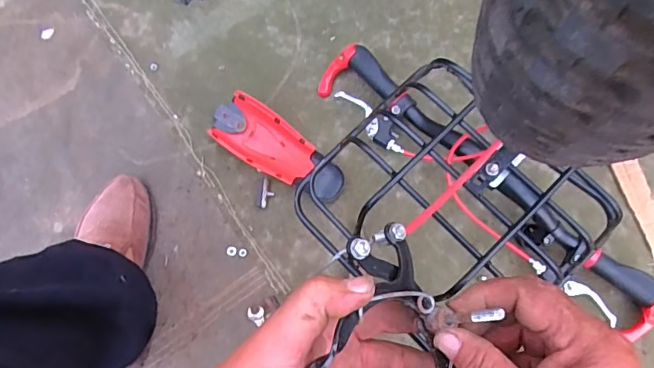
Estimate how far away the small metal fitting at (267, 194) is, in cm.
69.9
